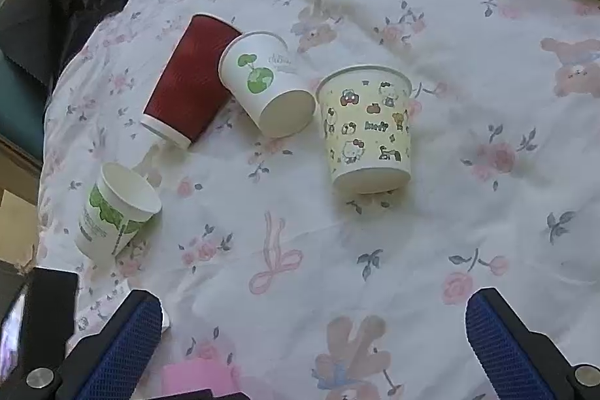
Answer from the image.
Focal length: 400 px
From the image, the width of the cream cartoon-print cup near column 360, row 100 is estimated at 0.058 metres.
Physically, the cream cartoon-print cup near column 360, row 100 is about 0.086 metres in length.
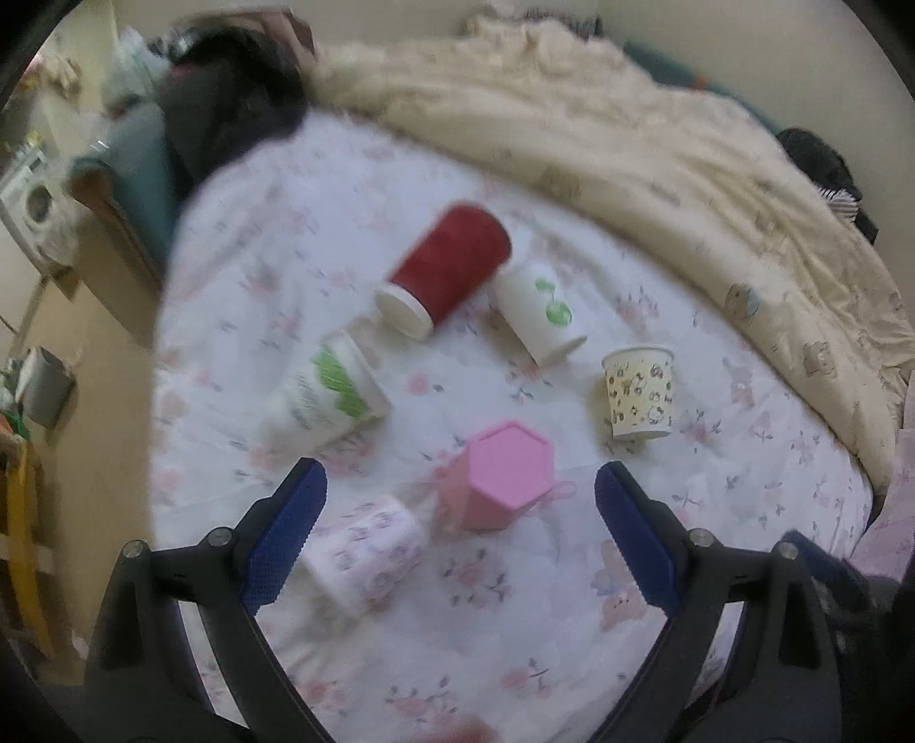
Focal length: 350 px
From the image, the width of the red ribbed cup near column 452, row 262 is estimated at 0.069 metres.
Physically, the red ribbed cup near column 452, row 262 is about 0.143 metres in length.
